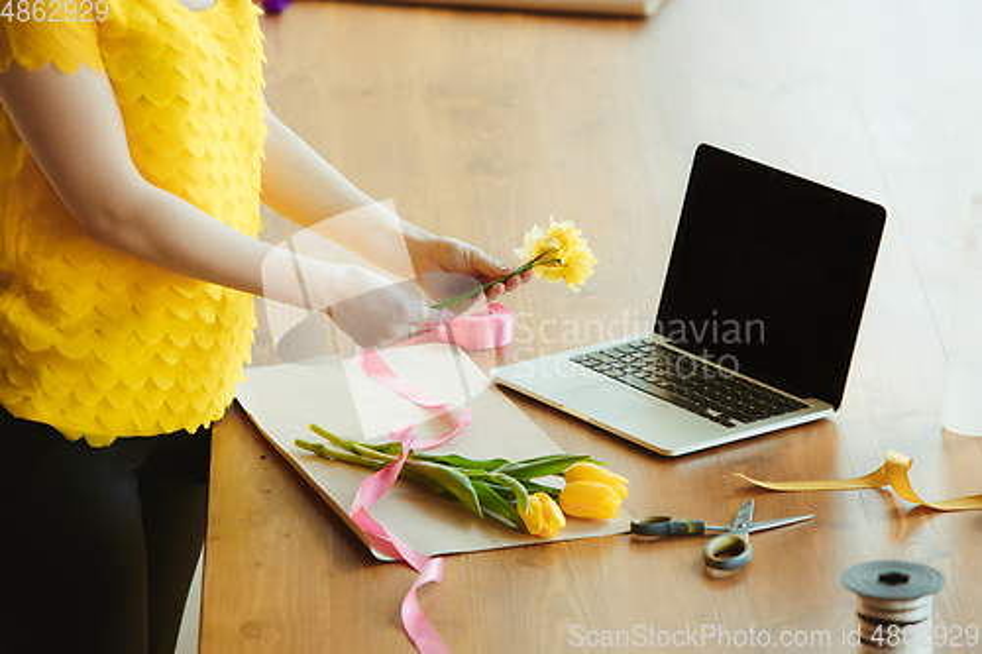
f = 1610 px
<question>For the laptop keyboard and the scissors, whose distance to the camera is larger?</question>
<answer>laptop keyboard</answer>
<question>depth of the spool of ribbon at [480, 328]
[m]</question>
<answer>1.60</answer>
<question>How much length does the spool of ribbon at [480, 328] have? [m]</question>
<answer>0.08</answer>
